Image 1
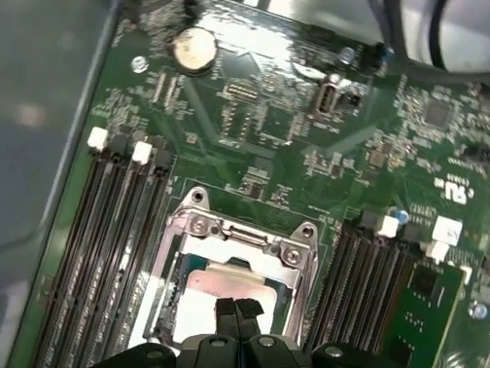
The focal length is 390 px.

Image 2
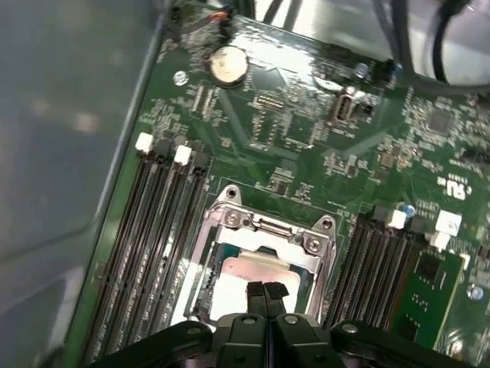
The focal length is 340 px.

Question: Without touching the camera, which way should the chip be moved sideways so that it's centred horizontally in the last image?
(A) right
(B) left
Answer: B

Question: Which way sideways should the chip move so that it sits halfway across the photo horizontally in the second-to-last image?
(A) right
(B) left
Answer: B

